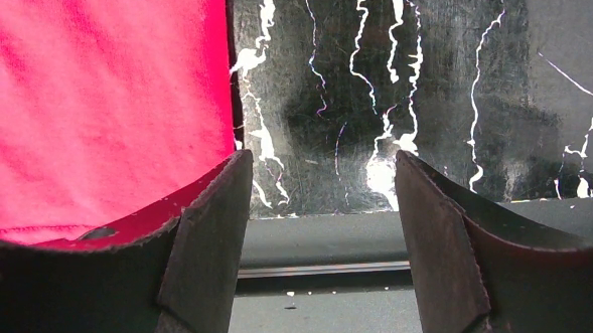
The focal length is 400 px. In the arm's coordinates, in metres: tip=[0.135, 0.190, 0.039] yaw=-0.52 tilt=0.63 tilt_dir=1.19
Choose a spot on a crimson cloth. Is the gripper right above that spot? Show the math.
Crimson cloth: at (115, 95)
Where the gripper would land: (329, 135)
Gap right in the image: about -0.094 m
Gap up in the image: about 0.020 m
Image right, in the arm's axes = (cos(yaw), sin(yaw)) = (cos(-0.52), sin(-0.52)) = (0.868, -0.497)
Image up, in the arm's axes = (-sin(yaw), cos(yaw)) = (0.497, 0.868)
Move = gap right * image right + gap up * image up = -0.094 * (0.868, -0.497) + 0.020 * (0.497, 0.868) = (-0.072, 0.064) m
Target = tip + move = (0.135, 0.190) + (-0.072, 0.064) = (0.063, 0.254) m
Length of the move = sqrt((-0.072)^2 + 0.064^2) = 0.096 m
Lined up (within 0.02 m)? 0.096 >= 0.02, so no
